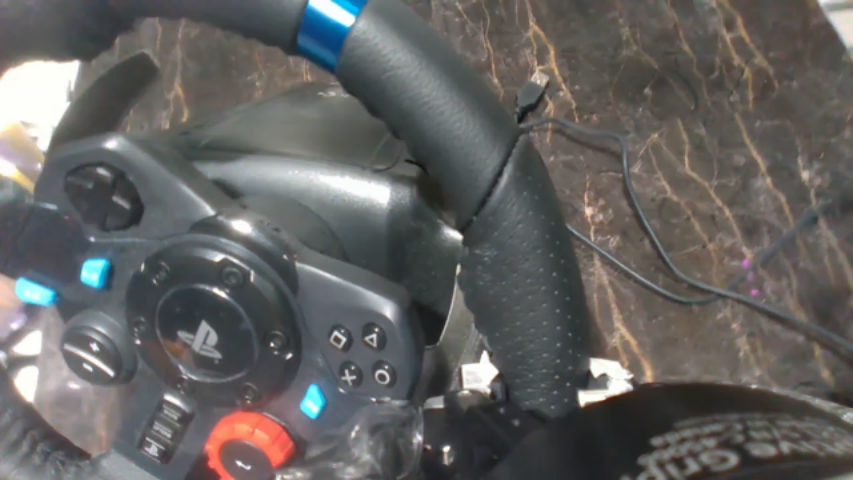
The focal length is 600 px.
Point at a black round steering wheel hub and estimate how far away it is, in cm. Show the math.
Location: (211, 304)
Edge pixels: (143, 265), (289, 382)
Size in pixels = √((289 − 143)² + (382 − 265)²) = 187 px
Actual size ≈ 6.3 cm
Depth = focal length × actual size / size in pixels = 600 × 6.3 / 187 = 20.2 cm
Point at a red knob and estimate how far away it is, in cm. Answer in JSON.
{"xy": [249, 438], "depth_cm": 21.7}
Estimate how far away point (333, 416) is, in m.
0.216
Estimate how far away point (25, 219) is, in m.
0.212
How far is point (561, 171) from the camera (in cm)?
42.5
